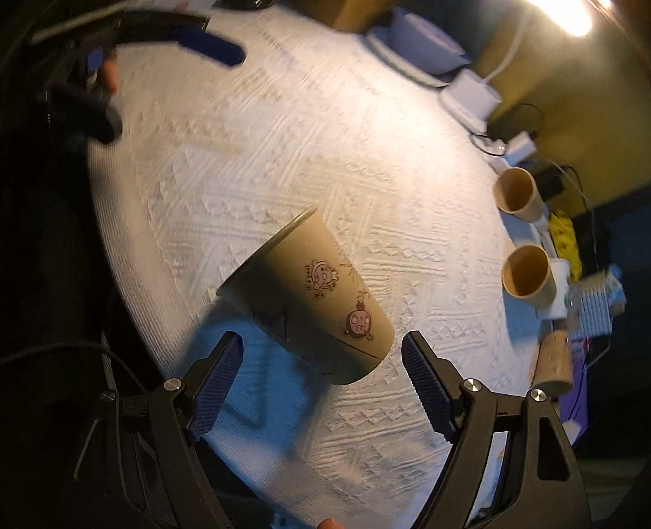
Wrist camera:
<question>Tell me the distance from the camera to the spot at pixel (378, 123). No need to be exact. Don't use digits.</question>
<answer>two hundred forty-three millimetres</answer>
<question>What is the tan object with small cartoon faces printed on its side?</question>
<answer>It is a paper cup.</answer>
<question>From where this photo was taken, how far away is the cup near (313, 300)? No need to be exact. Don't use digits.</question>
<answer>one hundred ten millimetres</answer>
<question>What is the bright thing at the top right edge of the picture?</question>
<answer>A glowing lamp</answer>
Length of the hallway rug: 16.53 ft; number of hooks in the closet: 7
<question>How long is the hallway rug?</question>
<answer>The hallway rug is 16.53 ft long.</answer>
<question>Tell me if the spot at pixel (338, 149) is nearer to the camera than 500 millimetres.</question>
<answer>yes</answer>
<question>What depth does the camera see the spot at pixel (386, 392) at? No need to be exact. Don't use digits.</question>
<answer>one hundred seventy-nine millimetres</answer>
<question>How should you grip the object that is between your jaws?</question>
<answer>Close your jaws gently around its sides so that you don't crush its thin wall.</answer>
